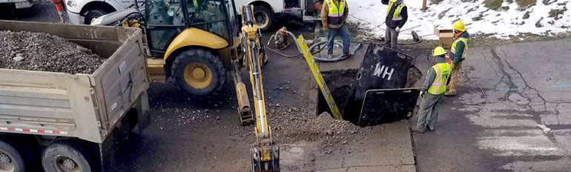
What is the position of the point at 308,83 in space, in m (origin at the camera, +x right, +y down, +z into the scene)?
(0.41, -0.05, 9.78)

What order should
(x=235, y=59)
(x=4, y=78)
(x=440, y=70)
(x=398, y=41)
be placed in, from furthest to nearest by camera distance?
(x=398, y=41) → (x=235, y=59) → (x=440, y=70) → (x=4, y=78)

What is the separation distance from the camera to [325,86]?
8985 mm

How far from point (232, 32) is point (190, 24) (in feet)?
2.47

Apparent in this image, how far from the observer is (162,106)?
9061 millimetres

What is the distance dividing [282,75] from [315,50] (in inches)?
48.9

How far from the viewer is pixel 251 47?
8.12m

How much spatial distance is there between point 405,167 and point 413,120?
4.30 feet

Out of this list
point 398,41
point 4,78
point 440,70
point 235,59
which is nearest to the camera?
point 4,78

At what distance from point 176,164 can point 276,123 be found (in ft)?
5.40

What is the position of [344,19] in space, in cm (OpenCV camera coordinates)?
(110, -124, 1039)

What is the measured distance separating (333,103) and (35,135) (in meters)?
4.36

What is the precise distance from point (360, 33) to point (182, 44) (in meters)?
4.96

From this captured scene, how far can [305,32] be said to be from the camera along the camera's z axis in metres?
12.4

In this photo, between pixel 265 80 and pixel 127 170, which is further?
pixel 265 80

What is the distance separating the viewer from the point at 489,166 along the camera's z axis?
23.8ft

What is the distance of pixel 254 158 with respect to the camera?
685 cm

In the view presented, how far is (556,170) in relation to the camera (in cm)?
707

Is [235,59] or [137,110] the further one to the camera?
[235,59]

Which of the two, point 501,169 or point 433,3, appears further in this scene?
point 433,3

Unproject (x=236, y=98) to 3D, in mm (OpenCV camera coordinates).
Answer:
(-811, 213, 9205)

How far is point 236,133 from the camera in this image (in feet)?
27.0

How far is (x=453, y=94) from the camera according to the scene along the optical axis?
8981 mm
